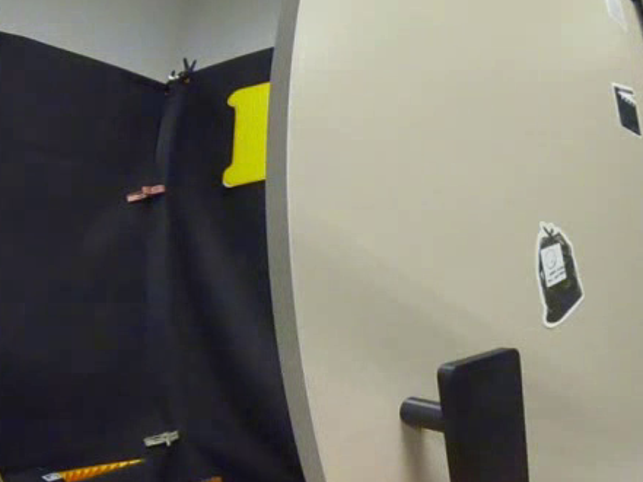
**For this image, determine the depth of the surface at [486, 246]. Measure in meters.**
0.178 meters

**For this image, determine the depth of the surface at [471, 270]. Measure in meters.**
0.171 meters

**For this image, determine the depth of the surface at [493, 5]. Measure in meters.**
0.211 meters

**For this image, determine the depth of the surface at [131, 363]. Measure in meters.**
0.949 meters

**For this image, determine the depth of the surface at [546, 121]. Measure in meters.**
0.222 meters

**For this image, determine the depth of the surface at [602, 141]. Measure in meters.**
0.260 meters

